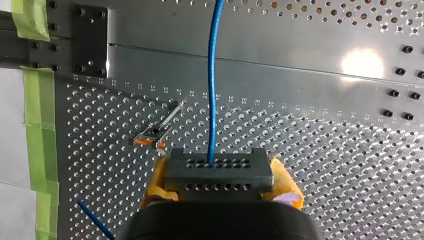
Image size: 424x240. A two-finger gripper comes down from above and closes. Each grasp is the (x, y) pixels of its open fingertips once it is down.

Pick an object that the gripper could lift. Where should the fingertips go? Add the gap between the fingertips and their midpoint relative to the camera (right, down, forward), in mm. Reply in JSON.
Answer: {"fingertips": [[84, 218], [99, 197]], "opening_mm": 53, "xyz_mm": [-206, 135, 514]}

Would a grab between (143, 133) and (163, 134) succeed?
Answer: No

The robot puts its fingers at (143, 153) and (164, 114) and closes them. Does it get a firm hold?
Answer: Yes

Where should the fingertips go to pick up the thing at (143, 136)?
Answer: [[136, 145], [169, 123]]

